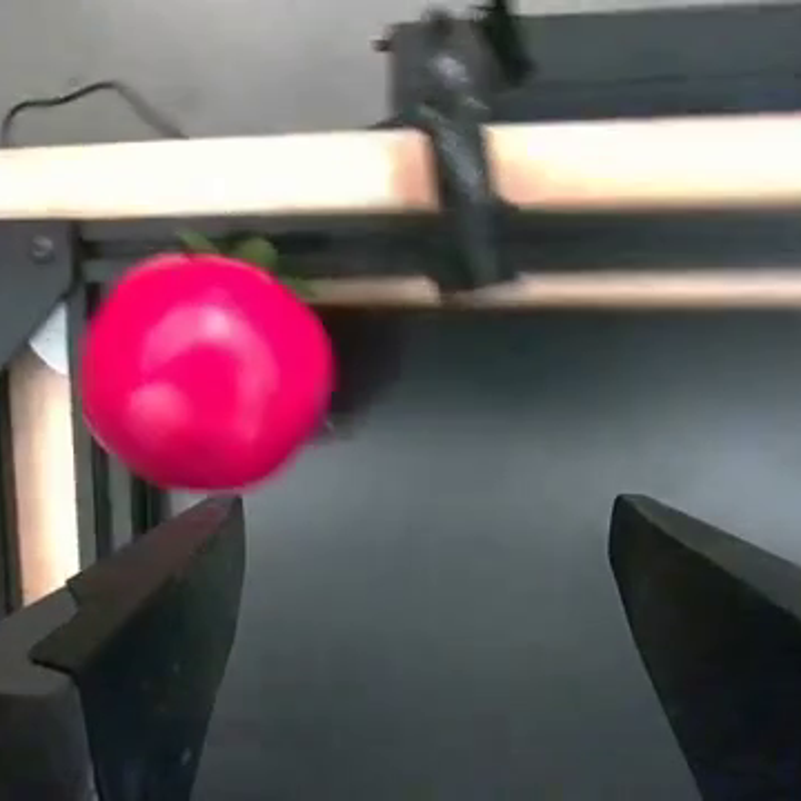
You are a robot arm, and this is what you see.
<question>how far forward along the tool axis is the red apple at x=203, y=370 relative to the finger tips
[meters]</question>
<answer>0.077 m.</answer>
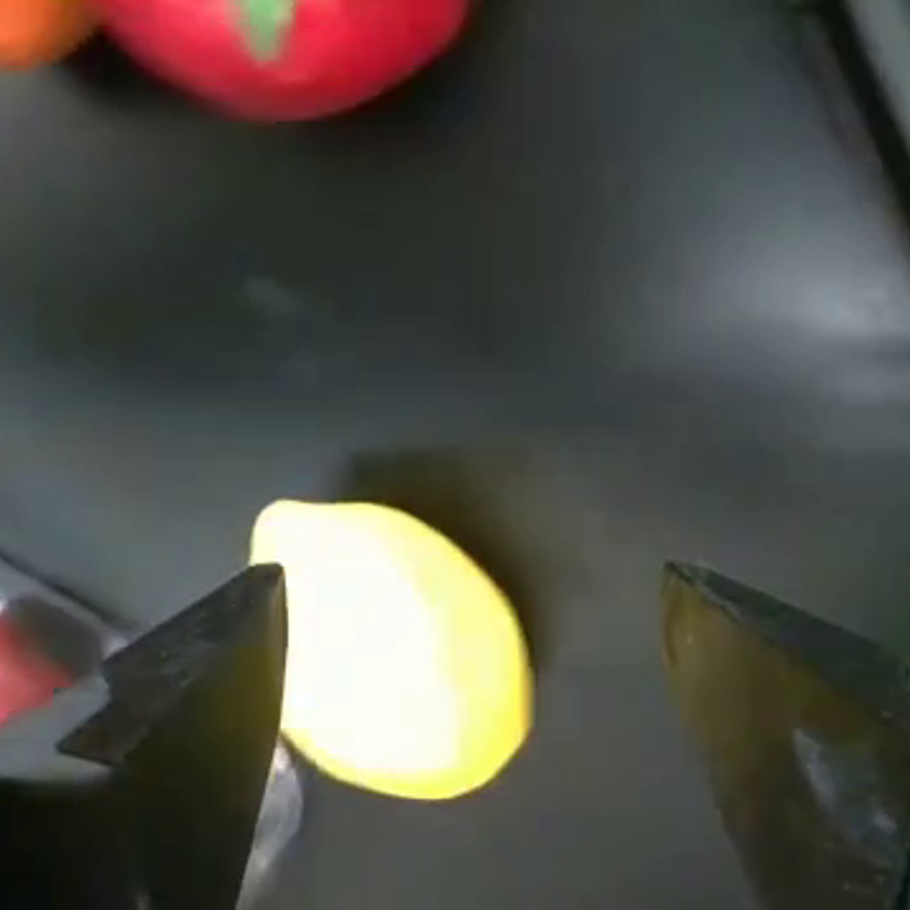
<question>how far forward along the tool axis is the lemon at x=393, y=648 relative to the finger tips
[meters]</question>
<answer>0.048 m.</answer>
